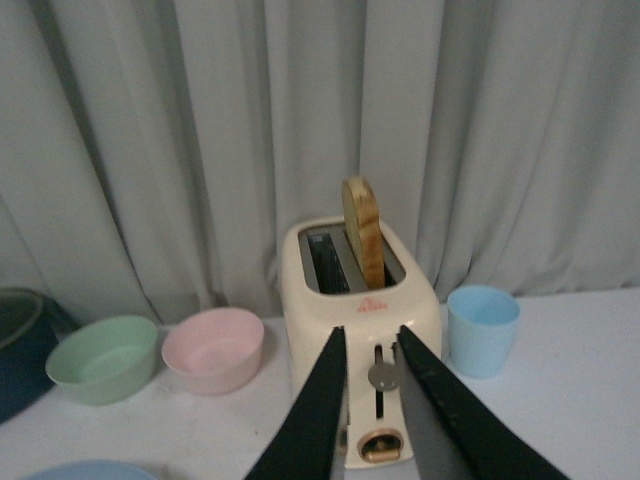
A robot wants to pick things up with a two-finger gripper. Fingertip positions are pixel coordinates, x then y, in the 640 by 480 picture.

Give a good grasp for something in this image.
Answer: [[159, 381], [196, 370]]

